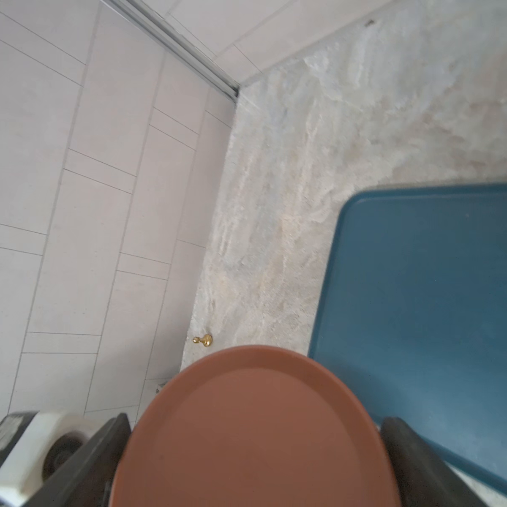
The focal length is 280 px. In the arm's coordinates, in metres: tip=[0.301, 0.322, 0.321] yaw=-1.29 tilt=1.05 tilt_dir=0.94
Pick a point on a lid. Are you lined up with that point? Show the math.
Lid: at (256, 429)
Going straight down, the gripper lands at: (255, 431)
Offset right in the image ≈ 0.008 m
Offset up in the image ≈ 0.003 m
Image right, in the arm's axes = (cos(yaw), sin(yaw)) = (cos(-1.29), sin(-1.29)) = (0.277, -0.961)
Image up, in the arm's axes = (-sin(yaw), cos(yaw)) = (0.961, 0.277)
Move = offset right × image right + offset up × image up = 0.008 × (0.277, -0.961) + 0.003 × (0.961, 0.277) = (0.005, -0.007) m
Goal = tip + move = (0.301, 0.322) + (0.005, -0.007) = (0.306, 0.315) m
Distance to move = √(0.005² + (-0.007)²) = 0.009 m
Lined up (within 0.02 m)? 0.009 < 0.02, so yes
